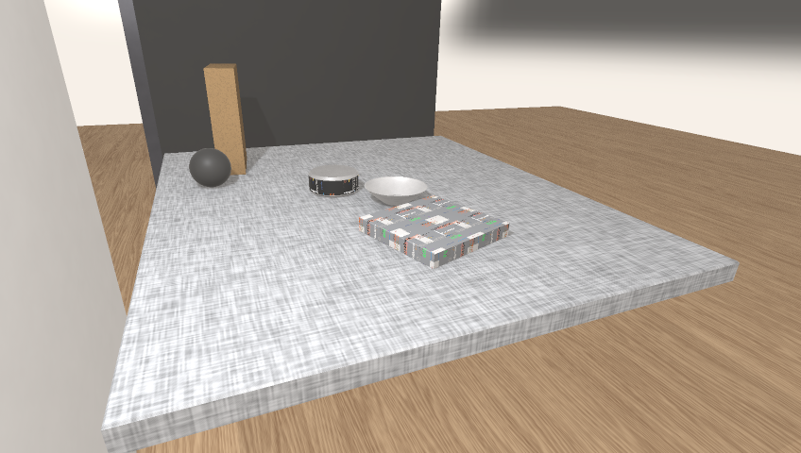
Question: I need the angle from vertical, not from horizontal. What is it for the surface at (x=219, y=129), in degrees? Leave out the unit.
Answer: 0

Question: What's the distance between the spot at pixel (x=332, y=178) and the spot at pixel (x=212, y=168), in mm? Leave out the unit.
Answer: 202

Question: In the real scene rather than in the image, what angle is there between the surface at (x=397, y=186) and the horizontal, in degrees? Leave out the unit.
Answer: 40

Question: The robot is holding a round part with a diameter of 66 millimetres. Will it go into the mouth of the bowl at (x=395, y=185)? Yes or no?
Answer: yes

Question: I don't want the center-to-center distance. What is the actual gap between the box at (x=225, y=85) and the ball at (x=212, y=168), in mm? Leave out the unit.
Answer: 29

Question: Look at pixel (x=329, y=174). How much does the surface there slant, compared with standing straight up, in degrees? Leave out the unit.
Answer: 88

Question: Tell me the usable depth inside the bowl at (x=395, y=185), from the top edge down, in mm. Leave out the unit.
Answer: 23

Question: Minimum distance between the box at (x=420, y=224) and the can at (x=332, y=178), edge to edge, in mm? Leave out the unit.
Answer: 124

